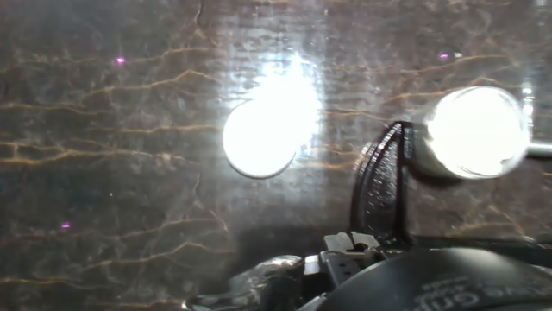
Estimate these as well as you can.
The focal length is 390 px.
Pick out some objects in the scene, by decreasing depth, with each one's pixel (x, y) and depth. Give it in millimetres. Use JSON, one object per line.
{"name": "white round lid", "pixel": [259, 140], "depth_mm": 315}
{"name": "white round lid", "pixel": [483, 131], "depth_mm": 271}

